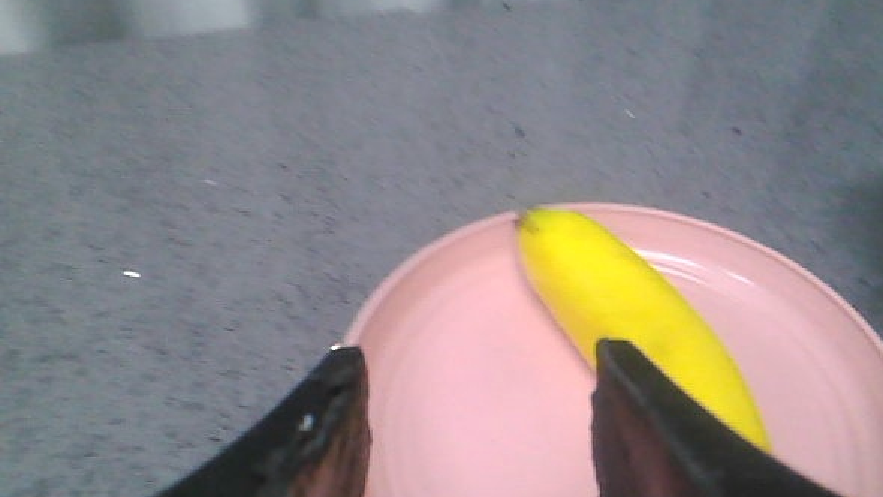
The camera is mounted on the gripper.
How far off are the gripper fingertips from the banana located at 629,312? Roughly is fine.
6 inches from the fingertips.
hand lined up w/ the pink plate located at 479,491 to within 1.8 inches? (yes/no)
no
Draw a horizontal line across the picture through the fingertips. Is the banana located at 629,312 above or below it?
The banana located at 629,312 appears above the fingertips in the picture.
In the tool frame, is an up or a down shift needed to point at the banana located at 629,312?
You'd move down.
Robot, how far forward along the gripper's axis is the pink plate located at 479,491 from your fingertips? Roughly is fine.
4 inches along the approach axis.
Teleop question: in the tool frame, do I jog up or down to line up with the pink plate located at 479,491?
Move the gripper down.
